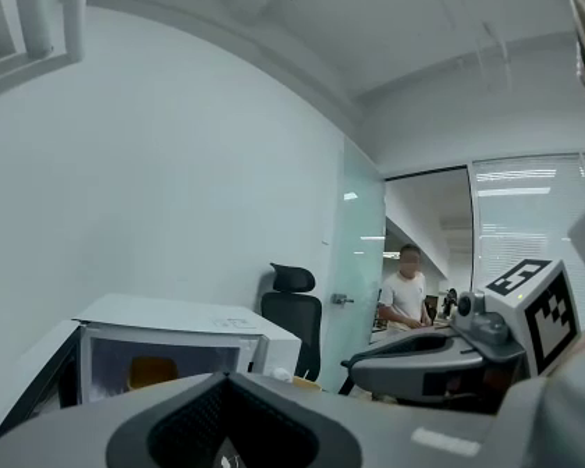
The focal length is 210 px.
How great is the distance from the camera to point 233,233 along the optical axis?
3.575 feet

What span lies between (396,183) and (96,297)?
367.7cm

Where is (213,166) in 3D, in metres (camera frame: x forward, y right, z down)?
(1.040, -0.391, -0.365)

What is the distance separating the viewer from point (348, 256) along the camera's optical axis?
5.936ft

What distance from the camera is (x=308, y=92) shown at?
184.2cm

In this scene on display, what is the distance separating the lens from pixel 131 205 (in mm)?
735

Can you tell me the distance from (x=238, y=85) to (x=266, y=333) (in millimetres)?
1435

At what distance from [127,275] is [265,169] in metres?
0.969

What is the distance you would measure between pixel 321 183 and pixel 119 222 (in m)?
1.379

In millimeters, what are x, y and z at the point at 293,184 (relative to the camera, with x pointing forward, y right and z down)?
(1443, 10, -331)

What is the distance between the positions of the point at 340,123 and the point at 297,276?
5.428ft

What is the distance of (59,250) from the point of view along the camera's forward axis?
0.498 meters

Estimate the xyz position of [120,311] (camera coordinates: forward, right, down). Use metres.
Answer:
(0.297, -0.329, 0.143)

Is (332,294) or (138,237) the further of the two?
(332,294)

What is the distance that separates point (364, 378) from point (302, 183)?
4.754ft

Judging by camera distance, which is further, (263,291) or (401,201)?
(401,201)

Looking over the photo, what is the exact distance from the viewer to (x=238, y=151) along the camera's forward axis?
1.160 m

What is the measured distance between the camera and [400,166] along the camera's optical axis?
2330mm

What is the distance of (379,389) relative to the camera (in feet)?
0.443

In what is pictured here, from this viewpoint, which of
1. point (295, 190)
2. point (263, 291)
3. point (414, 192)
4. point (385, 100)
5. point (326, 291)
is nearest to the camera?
point (263, 291)

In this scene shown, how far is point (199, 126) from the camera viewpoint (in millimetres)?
1002

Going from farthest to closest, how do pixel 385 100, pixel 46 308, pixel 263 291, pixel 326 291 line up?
pixel 385 100 → pixel 326 291 → pixel 263 291 → pixel 46 308

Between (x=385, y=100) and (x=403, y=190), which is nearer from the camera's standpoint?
(x=385, y=100)
